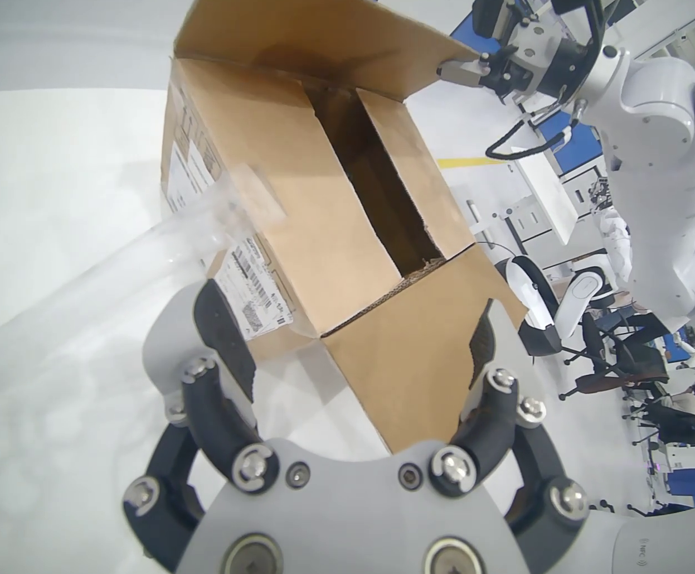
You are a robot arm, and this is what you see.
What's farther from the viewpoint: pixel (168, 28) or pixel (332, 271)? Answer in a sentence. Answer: That would be pixel (168, 28).
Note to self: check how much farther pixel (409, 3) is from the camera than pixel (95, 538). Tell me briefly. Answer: Roughly 228.6 cm.
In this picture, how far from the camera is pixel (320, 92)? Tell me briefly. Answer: Maybe 27.8 cm.
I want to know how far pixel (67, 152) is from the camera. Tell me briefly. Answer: 26.2 cm, roughly.
